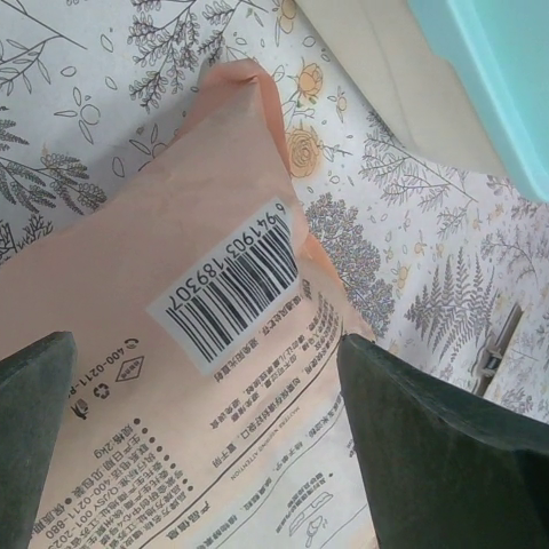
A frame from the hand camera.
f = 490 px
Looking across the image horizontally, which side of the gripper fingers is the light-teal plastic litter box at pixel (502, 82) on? right
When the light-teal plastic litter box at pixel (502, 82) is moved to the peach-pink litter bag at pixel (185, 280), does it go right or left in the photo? left
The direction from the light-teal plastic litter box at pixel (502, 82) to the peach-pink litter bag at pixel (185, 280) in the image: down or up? down
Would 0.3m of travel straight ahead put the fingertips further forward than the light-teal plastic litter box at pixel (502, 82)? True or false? true
